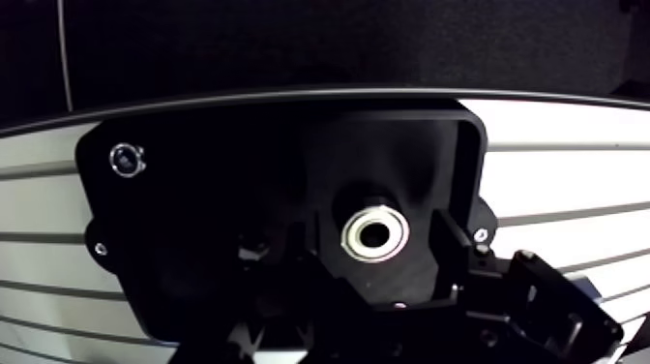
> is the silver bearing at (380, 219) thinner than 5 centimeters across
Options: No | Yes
Yes
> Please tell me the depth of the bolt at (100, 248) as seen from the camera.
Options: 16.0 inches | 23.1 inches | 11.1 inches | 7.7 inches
7.7 inches
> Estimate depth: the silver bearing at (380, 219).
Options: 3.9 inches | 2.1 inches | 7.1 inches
7.1 inches
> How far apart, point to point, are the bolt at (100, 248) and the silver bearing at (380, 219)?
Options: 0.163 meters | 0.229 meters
0.163 meters
